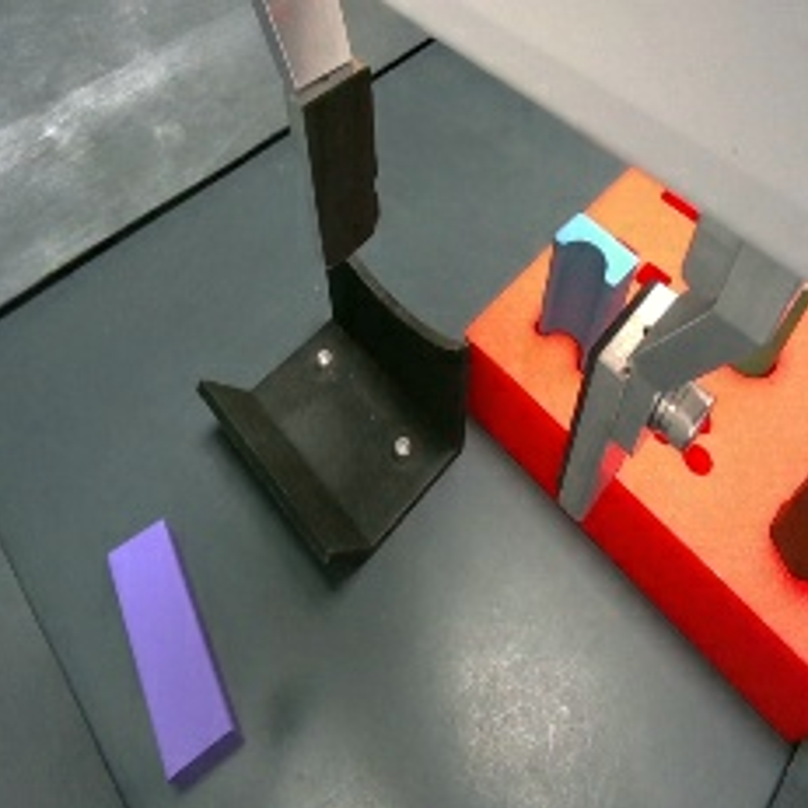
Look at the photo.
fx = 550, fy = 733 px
Q1. For my lab report, what is the width of the purple bar? I need it in mm. Roughly is fine.
A1. ~34 millimeters

Q2. From this vantage point, how far off is the purple bar? I need it in mm. Roughly is fine.
A2. ~268 millimeters

Q3. Of the red board and the black fixture, which has the smaller depth?
A3. the red board

Q4. I'm wondering how far the purple bar at [173, 648] is from the black fixture at [341, 421]. I need it in mm. Roughly is fine.
A4. ~136 millimeters

